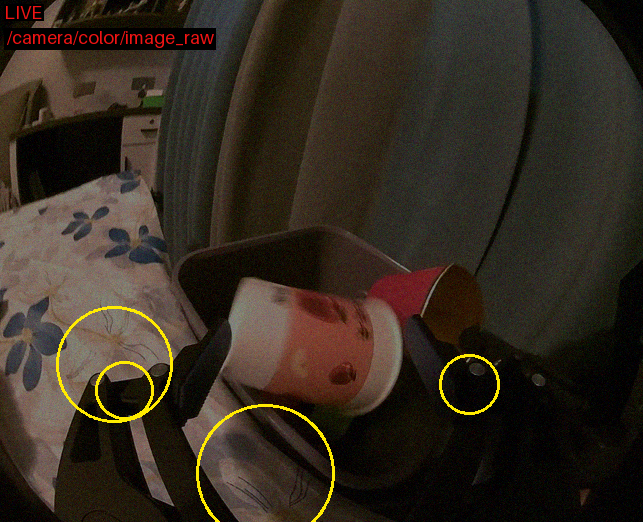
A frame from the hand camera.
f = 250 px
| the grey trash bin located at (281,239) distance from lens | 0.28 m |
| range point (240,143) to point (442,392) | 0.36 m |
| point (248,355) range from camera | 0.09 m |
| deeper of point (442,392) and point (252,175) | point (252,175) |
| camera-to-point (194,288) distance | 0.20 m |
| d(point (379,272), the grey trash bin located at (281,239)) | 0.13 m |
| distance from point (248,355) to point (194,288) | 0.13 m |
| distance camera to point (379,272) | 0.30 m |
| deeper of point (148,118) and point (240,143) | point (148,118) |
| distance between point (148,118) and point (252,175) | 1.04 m |
